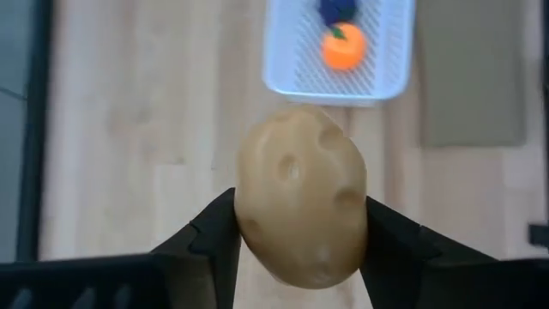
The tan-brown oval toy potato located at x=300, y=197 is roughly 39 mm across.
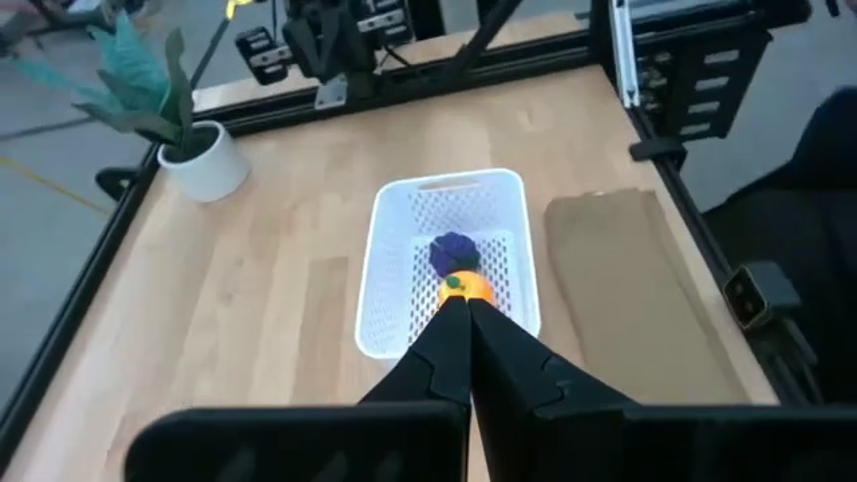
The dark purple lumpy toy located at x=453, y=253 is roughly 48 mm across.
